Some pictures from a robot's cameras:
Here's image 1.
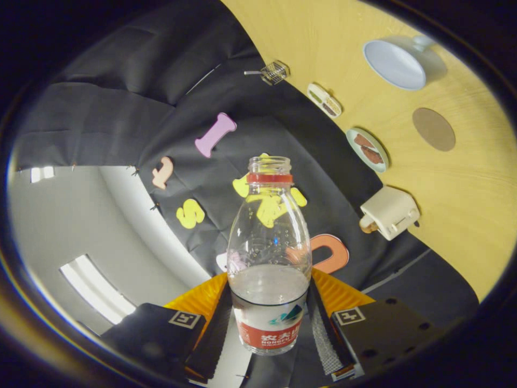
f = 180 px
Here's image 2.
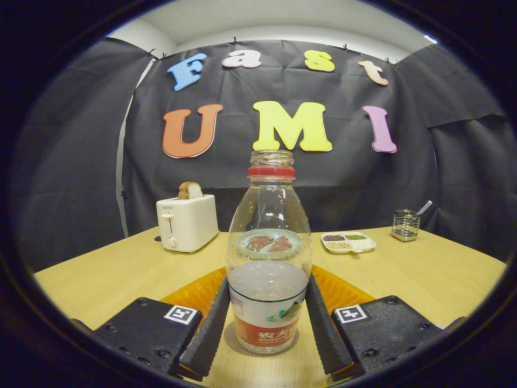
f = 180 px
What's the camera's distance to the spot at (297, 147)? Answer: Its depth is about 27.3 inches.
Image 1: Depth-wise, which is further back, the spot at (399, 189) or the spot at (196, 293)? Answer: The spot at (399, 189) is the farther one.
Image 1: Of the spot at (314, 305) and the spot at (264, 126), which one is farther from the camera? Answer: The spot at (264, 126) sits farther back.
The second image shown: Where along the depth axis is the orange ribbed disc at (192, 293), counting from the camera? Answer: It's 3.5 inches away.
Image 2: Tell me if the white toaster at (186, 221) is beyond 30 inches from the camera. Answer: no
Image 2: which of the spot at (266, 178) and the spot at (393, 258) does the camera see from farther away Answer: The spot at (393, 258) is further.
